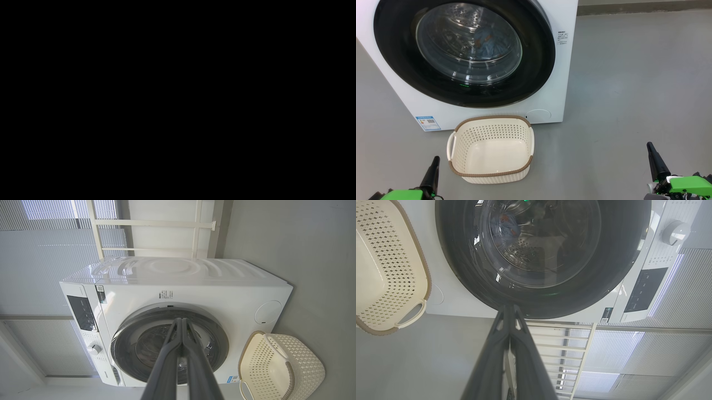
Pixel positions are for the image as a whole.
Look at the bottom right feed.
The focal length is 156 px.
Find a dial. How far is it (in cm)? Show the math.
Location: (675, 231)
Edge pixels: (670, 245), (681, 221)
Size in the image = sqrt((681 - 670)^2 + (245 - 221)^2) = 26 px
Actual size ≈ 5.3 cm
Distance from the camera = focal length * actual size / size in the image = 156 * 5.3 / 26 = 31.8 cm
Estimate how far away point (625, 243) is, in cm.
32.6
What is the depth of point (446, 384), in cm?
76.9
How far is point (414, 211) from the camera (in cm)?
39.4
